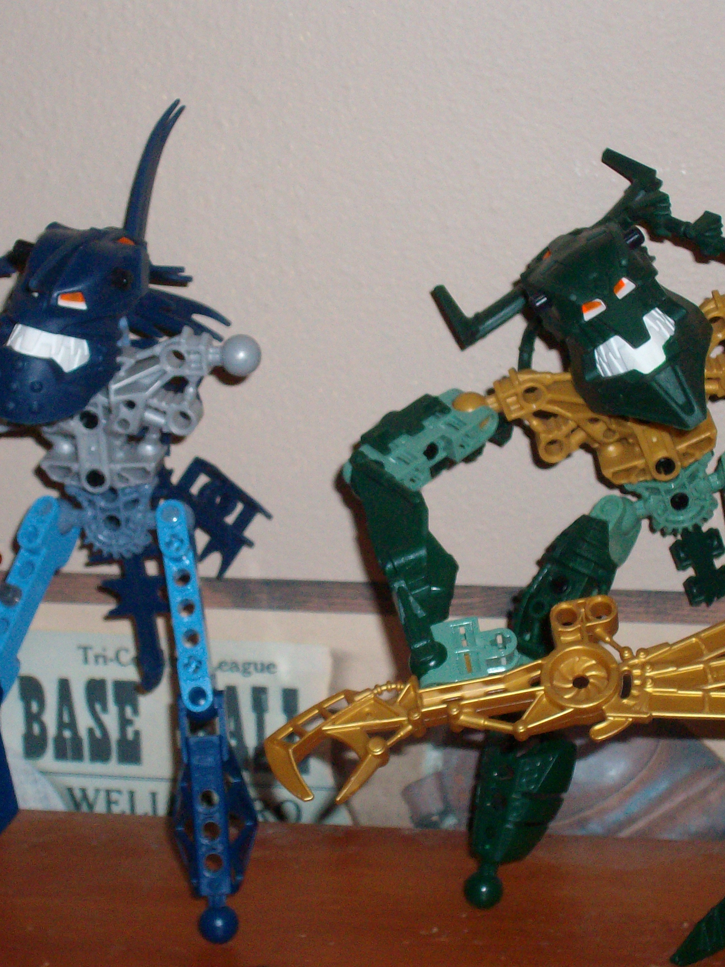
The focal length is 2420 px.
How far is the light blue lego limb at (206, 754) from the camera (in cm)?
61.4
